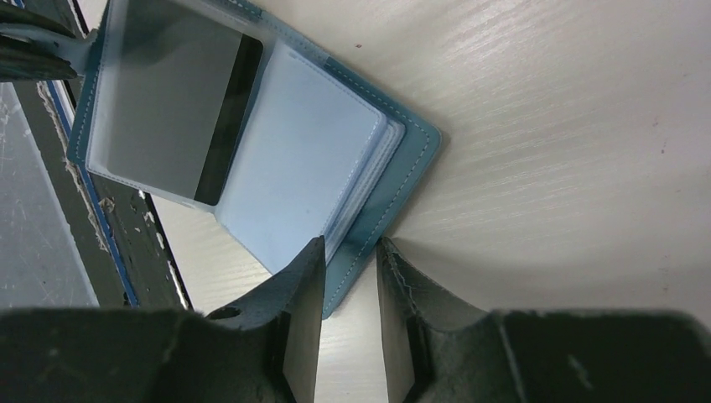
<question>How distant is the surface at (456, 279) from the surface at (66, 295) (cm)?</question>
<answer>Straight line: 35.7 cm.</answer>
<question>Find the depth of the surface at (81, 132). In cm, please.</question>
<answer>About 16.3 cm from the camera.</answer>
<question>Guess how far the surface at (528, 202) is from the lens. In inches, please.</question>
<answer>About 4.8 in from the camera.</answer>
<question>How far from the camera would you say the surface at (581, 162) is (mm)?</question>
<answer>Looks like 112 mm.</answer>
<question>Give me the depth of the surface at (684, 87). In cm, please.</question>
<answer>Looks like 9.7 cm.</answer>
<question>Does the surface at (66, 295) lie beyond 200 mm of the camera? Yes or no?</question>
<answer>Yes.</answer>
